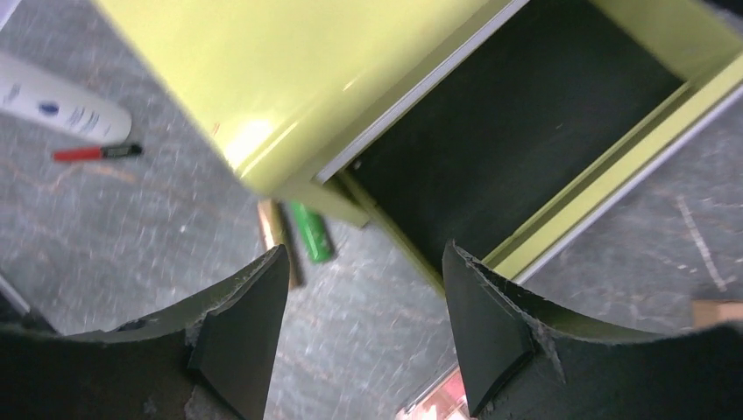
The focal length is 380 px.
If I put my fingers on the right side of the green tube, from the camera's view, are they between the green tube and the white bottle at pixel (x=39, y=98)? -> no
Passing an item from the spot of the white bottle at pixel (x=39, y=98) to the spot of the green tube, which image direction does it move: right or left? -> right
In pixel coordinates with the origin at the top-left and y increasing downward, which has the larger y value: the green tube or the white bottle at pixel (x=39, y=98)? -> the green tube
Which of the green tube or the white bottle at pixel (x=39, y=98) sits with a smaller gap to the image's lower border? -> the green tube
